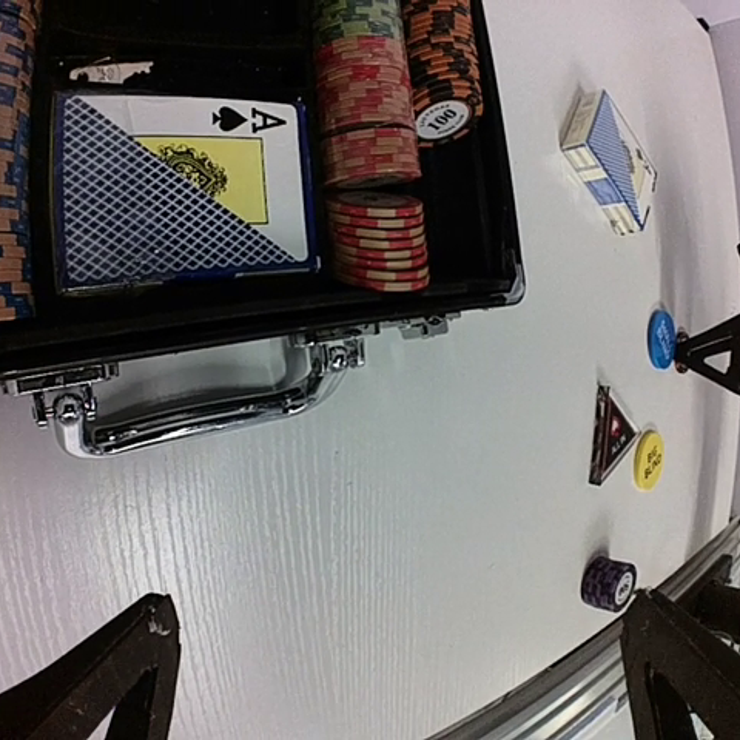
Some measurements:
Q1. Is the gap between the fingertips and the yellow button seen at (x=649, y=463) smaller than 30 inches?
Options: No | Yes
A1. Yes

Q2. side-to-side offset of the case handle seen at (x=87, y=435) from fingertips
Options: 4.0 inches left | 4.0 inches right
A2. 4.0 inches left

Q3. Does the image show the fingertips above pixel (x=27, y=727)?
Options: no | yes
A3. yes

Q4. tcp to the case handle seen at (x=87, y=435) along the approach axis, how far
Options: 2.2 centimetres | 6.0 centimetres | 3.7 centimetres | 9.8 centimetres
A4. 6.0 centimetres

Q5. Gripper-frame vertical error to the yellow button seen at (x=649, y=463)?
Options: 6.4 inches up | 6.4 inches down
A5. 6.4 inches down

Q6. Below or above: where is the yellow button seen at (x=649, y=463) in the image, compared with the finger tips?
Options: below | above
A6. above

